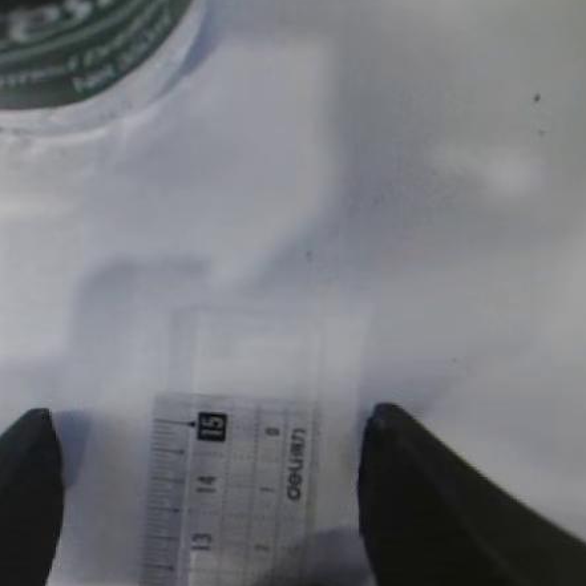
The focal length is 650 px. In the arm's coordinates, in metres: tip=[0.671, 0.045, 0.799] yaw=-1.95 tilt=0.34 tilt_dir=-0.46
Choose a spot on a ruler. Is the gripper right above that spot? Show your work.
Ruler: pixel (231, 500)
Going straight down, the gripper lands at: (206, 416)
Offset right in the image: about 0.005 m
Offset up in the image: about -0.015 m
Image right, in the arm's axes = (cos(yaw), sin(yaw)) = (cos(-1.95), sin(-1.95)) = (-0.370, -0.929)
Image up, in the arm's axes = (-sin(yaw), cos(yaw)) = (0.929, -0.370)
Move = offset right * image right + offset up * image up = 0.005 * (-0.370, -0.929) + (-0.015) * (0.929, -0.370) = (-0.016, 0.001) m
New position = tip + move = (0.671, 0.045) + (-0.016, 0.001) = (0.655, 0.046) m
Length of the move = sqrt((-0.016)^2 + 0.001^2) = 0.016 m
Lined up (within 0.02 m)? 0.016 < 0.02, so yes
